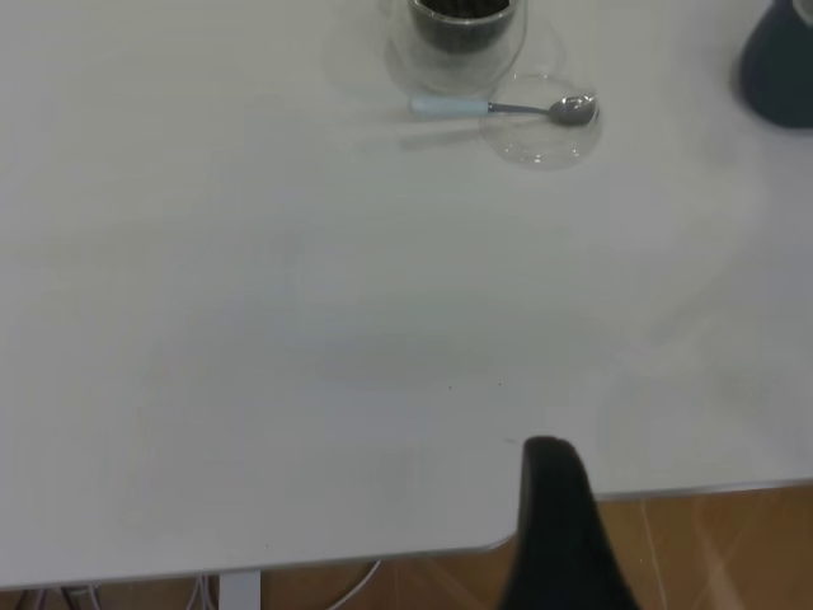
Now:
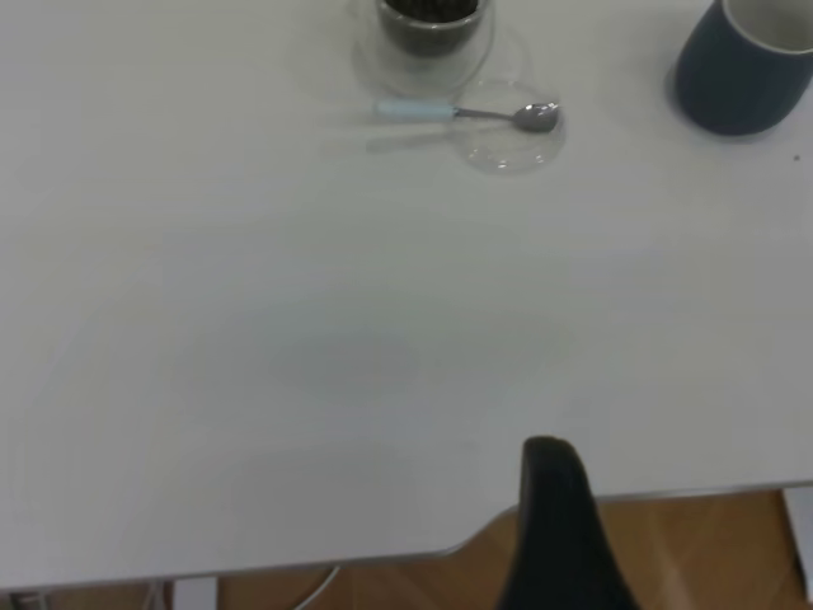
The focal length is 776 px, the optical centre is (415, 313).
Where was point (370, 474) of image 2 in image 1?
[408, 471]
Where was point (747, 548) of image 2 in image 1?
[795, 543]
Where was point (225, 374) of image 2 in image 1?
[265, 373]
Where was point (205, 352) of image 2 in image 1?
[245, 352]
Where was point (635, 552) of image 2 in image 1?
[680, 547]
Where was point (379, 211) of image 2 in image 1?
[414, 209]
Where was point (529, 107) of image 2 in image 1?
[564, 100]
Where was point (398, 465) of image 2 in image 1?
[436, 462]
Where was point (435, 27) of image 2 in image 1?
[467, 23]
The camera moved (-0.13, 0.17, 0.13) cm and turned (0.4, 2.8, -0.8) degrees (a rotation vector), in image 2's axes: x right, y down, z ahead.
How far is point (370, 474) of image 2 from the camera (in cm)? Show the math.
Same point in image 1: (408, 471)
Lens distortion: small
With the camera's turn undone = (408, 471) rotated by (-0.4, -2.8, 0.8) degrees = (368, 477)
Disparity in y = 477 - 474 = 3 px, too small to triangulate
Depth ≈ 47.0 cm
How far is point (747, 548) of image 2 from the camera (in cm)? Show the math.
Same point in image 1: (795, 543)
Lens distortion: small
With the camera's turn undone = (795, 543) rotated by (-0.4, -2.8, 0.8) degrees = (747, 549)
Disparity in y = 549 - 548 = 1 px, too small to triangulate
Depth ≈ 128.2 cm
